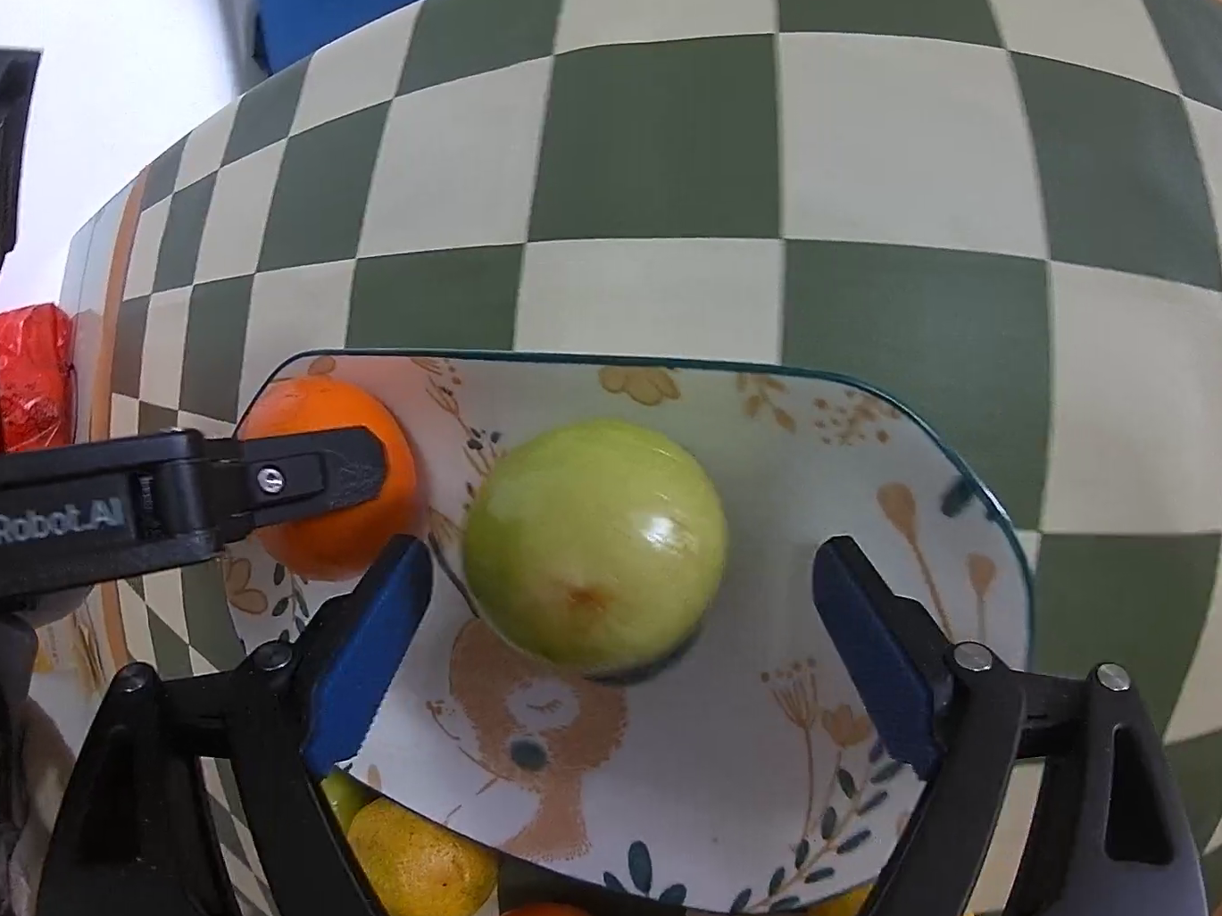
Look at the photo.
the green apple at pixel (595, 540) width across (metres): 0.051
the orange at pixel (342, 543) range from camera (metres): 0.130
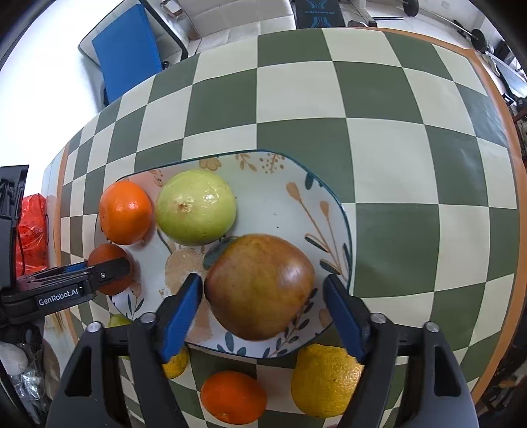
the reddish-brown apple at pixel (260, 285) range from camera (metres): 0.092
